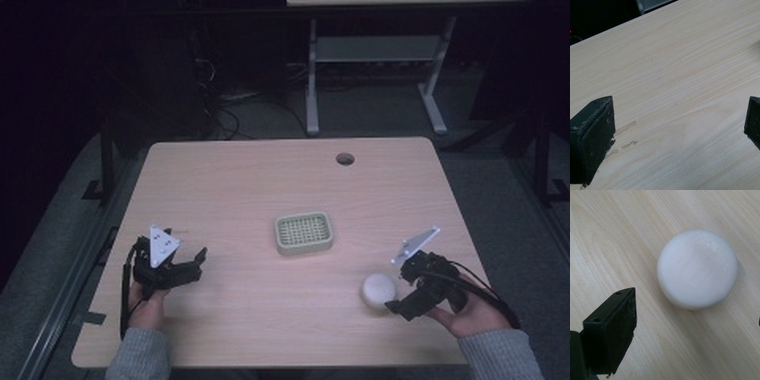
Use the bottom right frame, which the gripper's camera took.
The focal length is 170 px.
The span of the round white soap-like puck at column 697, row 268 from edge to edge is 2.5 in.
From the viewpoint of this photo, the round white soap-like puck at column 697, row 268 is 5.1 in away.
